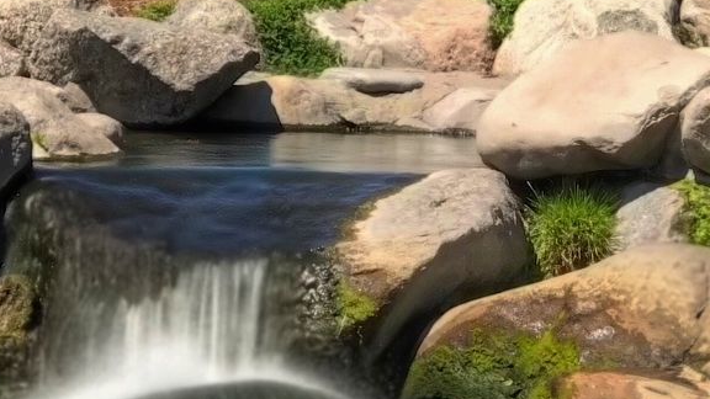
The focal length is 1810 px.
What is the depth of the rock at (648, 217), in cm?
689.8
